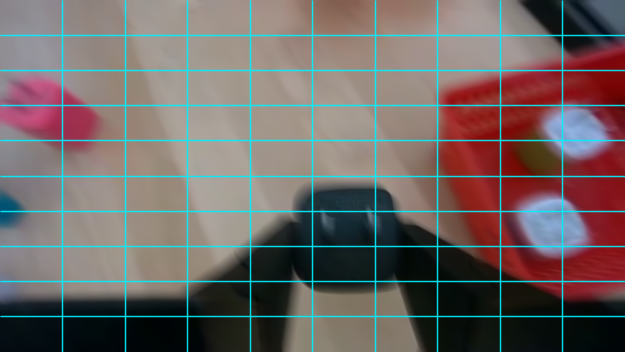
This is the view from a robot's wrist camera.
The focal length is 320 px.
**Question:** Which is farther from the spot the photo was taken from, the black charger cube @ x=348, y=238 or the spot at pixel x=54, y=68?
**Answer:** The spot at pixel x=54, y=68

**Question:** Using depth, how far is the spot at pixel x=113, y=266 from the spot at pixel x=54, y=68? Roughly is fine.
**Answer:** Around 18 centimeters

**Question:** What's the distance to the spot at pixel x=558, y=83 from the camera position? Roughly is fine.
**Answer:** Around 18 centimeters

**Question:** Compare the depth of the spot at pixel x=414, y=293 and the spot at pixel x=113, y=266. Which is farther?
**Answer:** The spot at pixel x=113, y=266

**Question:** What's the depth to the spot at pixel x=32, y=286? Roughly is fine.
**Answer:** Around 20 centimeters

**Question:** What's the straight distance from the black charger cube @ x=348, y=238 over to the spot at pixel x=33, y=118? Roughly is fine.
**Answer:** Around 22 centimeters

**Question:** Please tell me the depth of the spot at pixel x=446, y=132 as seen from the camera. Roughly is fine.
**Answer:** Around 18 centimeters

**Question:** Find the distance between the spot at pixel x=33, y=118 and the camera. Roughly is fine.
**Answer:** Around 20 centimeters

